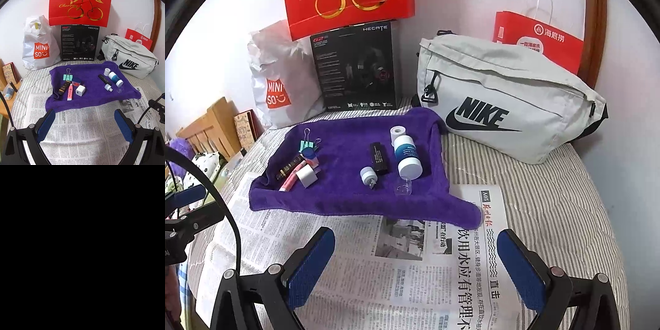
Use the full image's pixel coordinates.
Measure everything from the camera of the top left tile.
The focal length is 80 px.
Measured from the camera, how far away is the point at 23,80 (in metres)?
0.345

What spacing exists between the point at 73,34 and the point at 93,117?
40.4 cm

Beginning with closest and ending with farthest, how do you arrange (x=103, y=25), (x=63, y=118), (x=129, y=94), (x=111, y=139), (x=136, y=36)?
(x=111, y=139) < (x=63, y=118) < (x=129, y=94) < (x=103, y=25) < (x=136, y=36)

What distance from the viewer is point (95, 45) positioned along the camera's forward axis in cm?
42.9

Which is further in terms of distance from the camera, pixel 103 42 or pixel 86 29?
pixel 103 42

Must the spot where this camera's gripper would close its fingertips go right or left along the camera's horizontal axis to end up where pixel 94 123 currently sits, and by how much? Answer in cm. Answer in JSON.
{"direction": "right", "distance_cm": 3.5}

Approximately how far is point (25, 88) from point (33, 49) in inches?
7.87

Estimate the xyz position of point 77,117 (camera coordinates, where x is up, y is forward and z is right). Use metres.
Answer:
(-0.113, 0.237, -0.018)

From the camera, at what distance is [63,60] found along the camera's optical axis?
472 mm

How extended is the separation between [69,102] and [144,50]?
0.511 metres

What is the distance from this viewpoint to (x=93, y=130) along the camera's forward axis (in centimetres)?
20.3

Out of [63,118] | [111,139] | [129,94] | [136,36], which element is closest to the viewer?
[111,139]

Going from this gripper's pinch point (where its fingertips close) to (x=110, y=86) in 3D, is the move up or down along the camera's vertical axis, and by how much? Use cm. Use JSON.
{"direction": "up", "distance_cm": 3.0}

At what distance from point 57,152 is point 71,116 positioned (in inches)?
4.97

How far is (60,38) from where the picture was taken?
40.2cm

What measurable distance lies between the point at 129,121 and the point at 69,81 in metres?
0.291

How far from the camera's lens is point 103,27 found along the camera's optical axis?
0.418m

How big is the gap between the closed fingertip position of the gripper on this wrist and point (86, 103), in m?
0.129

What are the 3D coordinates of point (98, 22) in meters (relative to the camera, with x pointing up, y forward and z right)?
(0.325, 0.317, 0.080)

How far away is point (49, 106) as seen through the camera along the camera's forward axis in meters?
0.228

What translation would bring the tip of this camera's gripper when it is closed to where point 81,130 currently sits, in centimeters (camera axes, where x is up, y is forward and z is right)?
(-10.0, 7.3, -0.8)

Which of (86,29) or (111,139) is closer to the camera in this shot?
(111,139)

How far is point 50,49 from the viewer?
0.336 m

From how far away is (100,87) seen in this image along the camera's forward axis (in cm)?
32.8

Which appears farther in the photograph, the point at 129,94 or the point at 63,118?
the point at 129,94

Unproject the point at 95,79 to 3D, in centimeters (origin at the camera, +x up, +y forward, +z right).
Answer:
(1.6, 36.6, 6.0)
